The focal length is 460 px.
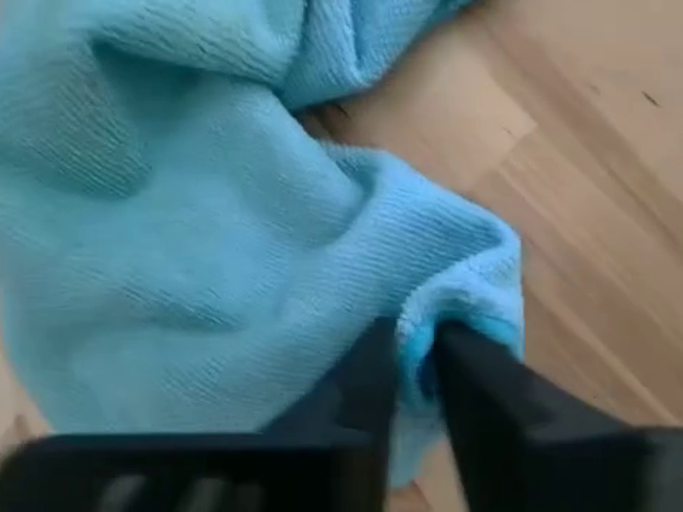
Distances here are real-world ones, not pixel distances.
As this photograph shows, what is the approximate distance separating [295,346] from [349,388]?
48 mm

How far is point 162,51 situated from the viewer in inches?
4.58

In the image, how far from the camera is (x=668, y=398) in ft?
0.31

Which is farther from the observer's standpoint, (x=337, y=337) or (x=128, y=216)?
(x=128, y=216)

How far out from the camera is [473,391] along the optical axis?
73 millimetres

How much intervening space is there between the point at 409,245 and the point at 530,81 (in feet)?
0.17

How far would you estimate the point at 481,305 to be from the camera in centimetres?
9.3

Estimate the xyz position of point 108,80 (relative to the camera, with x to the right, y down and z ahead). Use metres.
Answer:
(-0.060, -0.046, 0.124)

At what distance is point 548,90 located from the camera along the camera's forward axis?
107mm

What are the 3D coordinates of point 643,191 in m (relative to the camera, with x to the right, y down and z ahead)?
(0.067, -0.014, 0.096)

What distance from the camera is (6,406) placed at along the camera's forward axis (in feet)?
0.82

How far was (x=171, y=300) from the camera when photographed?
0.423 feet

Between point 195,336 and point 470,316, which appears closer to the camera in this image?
point 470,316

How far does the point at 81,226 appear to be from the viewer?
0.14 meters

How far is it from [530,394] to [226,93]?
0.10 meters

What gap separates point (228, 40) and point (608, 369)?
119 mm

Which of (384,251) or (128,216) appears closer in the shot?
(384,251)

